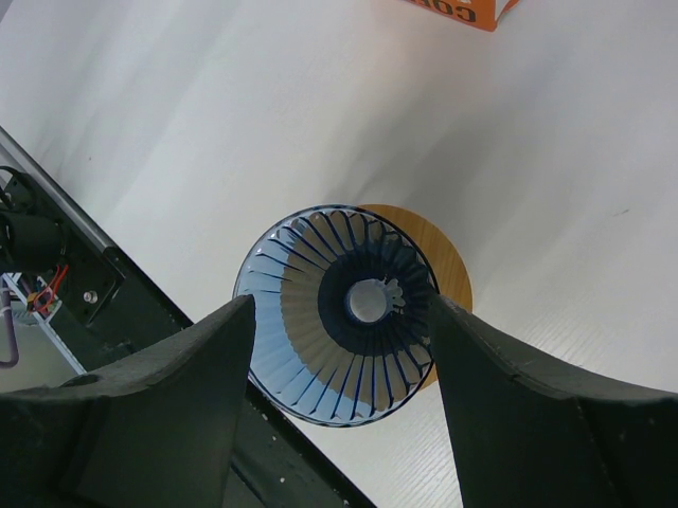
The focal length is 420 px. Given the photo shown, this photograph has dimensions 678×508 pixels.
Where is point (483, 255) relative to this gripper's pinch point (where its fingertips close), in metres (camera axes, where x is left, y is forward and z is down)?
(-0.115, 0.186, -0.018)

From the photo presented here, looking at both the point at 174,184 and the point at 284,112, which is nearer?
the point at 284,112

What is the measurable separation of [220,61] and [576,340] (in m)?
0.411

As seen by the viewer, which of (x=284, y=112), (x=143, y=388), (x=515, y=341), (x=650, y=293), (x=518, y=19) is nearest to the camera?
(x=143, y=388)

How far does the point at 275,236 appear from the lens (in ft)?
0.612

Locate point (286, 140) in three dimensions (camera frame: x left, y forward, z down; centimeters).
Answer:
(5.4, 39.0, -11.0)

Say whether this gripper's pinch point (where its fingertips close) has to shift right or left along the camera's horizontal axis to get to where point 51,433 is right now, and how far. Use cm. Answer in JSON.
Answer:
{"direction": "left", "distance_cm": 3.3}

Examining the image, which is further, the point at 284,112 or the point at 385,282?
the point at 284,112

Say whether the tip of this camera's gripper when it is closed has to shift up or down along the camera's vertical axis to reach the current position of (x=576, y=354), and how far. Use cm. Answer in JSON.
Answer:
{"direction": "down", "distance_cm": 5.7}

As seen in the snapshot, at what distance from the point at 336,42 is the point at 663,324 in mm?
353

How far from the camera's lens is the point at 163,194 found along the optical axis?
0.429 meters

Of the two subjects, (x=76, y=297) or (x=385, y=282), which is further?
(x=76, y=297)

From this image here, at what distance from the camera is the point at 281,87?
39.3 centimetres

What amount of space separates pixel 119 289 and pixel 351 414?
0.355m

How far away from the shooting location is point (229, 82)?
410 millimetres

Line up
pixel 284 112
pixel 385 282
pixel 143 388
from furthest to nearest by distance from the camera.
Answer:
pixel 284 112 → pixel 385 282 → pixel 143 388

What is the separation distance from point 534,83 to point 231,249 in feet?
0.993

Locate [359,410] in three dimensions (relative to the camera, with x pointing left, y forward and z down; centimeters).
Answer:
(-0.7, 18.1, 6.7)

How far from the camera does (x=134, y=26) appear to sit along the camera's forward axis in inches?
17.66

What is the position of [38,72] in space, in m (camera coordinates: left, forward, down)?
(0.364, 0.489, -0.220)

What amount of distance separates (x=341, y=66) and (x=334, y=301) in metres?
0.239

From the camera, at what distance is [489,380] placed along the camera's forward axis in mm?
87

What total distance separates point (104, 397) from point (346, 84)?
0.363m

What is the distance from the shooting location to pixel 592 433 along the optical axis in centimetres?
5.1

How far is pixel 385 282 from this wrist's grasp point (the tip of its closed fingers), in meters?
0.091

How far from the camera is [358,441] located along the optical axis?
1.186 feet

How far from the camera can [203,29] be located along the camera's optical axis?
0.421m
